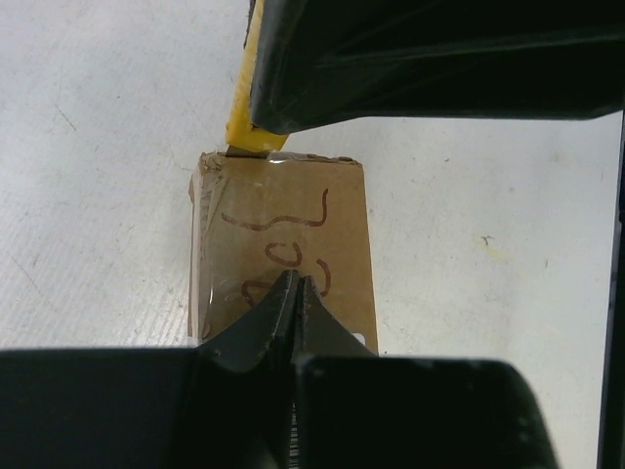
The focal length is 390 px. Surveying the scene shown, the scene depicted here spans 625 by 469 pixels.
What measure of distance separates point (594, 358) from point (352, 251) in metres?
0.223

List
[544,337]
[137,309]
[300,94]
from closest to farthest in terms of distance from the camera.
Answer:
1. [300,94]
2. [137,309]
3. [544,337]

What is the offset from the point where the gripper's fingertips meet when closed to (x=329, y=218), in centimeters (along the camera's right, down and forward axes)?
(1.3, -2.5, 0.3)

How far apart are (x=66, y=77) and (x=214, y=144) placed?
91 mm

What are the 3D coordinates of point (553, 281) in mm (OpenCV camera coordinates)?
(170, 30, 266)

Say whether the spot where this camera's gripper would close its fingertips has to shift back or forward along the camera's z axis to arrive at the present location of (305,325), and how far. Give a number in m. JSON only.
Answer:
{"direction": "back", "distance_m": 0.058}

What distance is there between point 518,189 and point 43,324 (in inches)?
12.10

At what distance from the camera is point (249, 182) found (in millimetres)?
147

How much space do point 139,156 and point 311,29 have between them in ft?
0.607

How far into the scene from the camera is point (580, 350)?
0.852 feet

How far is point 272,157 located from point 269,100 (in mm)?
69

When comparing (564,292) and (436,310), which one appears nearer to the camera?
(436,310)

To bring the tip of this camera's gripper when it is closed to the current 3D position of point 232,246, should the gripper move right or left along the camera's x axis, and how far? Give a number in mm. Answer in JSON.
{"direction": "left", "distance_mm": 24}

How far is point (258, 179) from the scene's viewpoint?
0.149 meters

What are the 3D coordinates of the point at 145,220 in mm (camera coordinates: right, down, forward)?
(-91, -10, 211)

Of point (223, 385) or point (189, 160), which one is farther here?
point (189, 160)

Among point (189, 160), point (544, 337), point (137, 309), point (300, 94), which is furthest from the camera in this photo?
point (544, 337)

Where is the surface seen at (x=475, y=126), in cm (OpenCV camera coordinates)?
(12.1, -8.2, 28.0)

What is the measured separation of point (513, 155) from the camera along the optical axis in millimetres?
282

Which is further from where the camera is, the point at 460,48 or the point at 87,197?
the point at 87,197

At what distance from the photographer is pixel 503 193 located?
272 millimetres

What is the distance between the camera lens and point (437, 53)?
0.064m

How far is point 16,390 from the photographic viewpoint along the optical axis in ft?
0.103

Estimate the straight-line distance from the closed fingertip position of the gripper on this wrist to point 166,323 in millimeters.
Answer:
93

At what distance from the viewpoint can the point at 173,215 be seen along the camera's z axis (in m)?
0.216

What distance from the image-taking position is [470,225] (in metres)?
0.260

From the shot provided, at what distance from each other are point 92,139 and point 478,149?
25.2 centimetres
